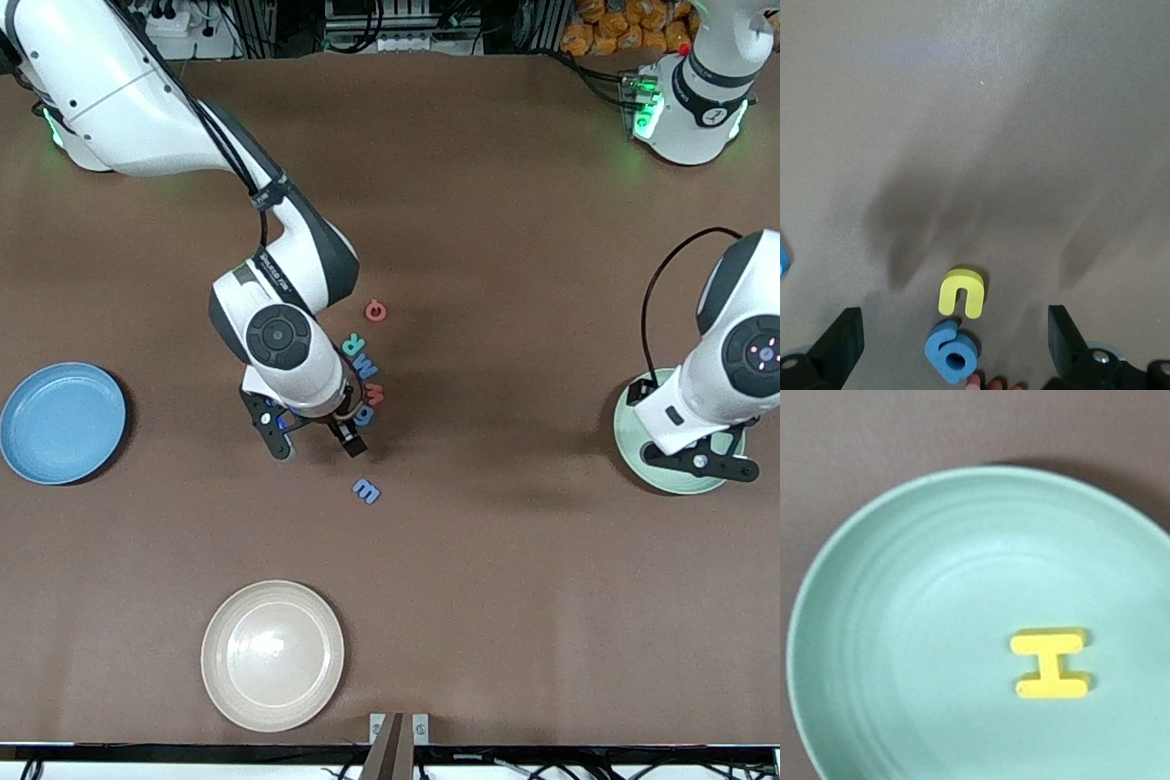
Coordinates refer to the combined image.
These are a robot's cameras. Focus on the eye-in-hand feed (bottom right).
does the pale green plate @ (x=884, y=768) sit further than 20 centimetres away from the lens Yep
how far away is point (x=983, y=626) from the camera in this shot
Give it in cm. 31
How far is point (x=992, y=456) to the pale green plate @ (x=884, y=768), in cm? 16
